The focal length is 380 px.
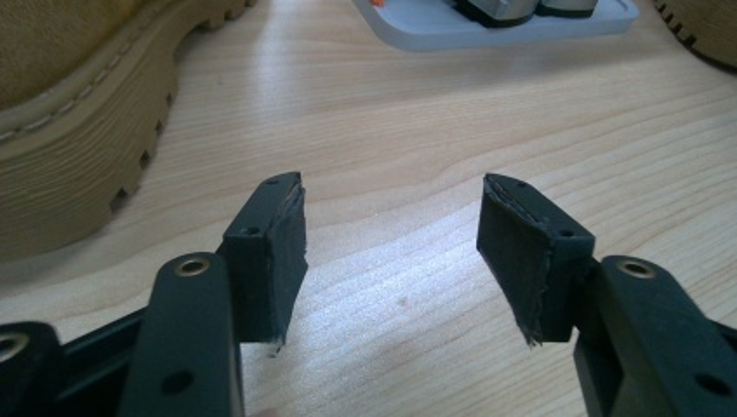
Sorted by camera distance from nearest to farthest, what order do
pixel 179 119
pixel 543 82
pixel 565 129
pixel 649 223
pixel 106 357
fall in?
pixel 106 357, pixel 179 119, pixel 649 223, pixel 565 129, pixel 543 82

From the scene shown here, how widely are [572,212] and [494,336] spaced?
83 mm

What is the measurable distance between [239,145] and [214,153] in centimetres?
1.1

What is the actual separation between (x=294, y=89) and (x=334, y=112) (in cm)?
2.5

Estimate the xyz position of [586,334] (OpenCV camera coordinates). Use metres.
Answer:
(0.043, 0.025, 0.075)

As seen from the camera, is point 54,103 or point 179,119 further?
point 179,119

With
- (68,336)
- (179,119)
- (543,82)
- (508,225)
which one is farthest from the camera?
(543,82)

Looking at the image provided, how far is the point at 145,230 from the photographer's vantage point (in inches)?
5.45

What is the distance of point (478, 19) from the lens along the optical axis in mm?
247

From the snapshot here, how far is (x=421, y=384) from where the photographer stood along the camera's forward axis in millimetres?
128

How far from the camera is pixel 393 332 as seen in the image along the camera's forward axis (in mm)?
136

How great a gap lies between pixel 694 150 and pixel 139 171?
0.310 metres

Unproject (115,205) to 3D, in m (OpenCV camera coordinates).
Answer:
(-0.095, -0.001, 0.141)

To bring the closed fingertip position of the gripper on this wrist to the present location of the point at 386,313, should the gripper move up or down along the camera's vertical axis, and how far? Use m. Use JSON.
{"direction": "down", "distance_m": 0.043}

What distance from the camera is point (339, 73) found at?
0.209 meters

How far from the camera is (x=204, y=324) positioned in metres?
0.060

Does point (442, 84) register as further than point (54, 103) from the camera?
Yes

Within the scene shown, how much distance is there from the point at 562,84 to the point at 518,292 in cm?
21.2

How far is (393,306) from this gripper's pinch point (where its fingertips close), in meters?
0.054

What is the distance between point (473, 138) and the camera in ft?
0.663

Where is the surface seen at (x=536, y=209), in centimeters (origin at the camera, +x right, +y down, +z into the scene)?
(3.9, 0.0, 8.7)

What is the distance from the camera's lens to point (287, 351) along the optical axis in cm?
12.5

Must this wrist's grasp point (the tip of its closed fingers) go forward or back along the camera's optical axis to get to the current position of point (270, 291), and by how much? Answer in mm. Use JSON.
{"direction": "back", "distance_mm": 28}

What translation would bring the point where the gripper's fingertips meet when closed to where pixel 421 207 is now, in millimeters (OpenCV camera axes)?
(19, 4, 62)

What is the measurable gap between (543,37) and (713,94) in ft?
0.453

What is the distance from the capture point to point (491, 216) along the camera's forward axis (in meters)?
0.101
